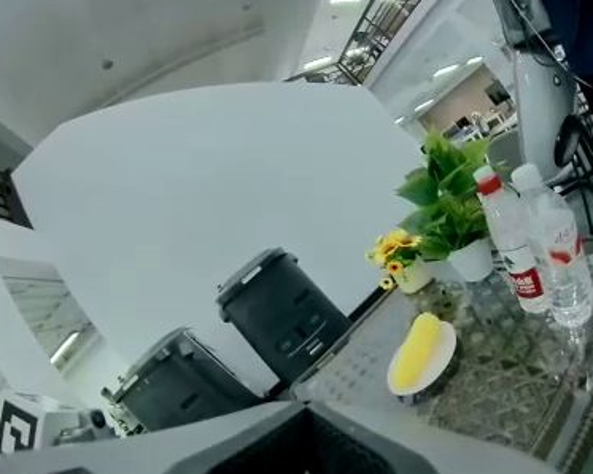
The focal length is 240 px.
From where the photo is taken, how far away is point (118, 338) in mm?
1677

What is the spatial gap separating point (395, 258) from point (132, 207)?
2173 mm

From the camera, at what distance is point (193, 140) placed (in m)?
2.22

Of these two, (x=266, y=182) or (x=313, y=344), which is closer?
(x=313, y=344)

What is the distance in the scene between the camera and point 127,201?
6.362 ft

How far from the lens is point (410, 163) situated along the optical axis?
114.44 inches

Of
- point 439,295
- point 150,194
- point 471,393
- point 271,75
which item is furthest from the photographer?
point 271,75

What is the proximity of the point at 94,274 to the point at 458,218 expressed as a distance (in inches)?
97.60

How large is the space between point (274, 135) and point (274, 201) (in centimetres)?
73.3

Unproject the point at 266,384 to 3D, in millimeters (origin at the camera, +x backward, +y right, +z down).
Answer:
(-1810, -280, 1250)

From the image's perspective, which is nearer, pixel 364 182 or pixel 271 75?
pixel 364 182

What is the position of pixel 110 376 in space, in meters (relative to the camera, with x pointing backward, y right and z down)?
(-3.087, -3.234, 2.170)

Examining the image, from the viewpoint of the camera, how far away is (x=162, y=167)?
208.2cm

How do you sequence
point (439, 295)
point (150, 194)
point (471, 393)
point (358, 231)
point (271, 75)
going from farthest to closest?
point (271, 75), point (358, 231), point (150, 194), point (439, 295), point (471, 393)

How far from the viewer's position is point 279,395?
1852 millimetres

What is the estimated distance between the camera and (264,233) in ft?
6.97

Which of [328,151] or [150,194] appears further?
[328,151]

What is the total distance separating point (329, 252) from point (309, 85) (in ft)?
6.88

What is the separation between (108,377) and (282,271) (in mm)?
4093

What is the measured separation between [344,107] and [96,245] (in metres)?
2.99

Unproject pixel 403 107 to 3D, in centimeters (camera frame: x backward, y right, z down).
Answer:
(-450.9, 207.8, -270.1)

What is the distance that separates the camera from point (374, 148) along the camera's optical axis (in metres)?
2.77

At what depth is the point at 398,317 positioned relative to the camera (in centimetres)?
58.5
